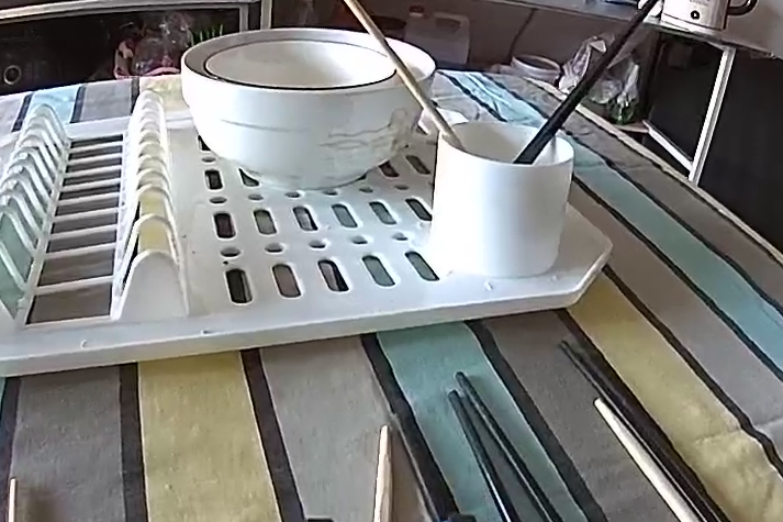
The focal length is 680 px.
**How wide is the white cup at column 495, row 210 where the fingers would close on it? Round it.**
around 0.06m

**How far from the camera would you say the white cup at column 495, row 210 is? Round it.**
around 0.31m

**please estimate depth for the white drying rack at column 87, row 245
Round it.**
around 0.33m

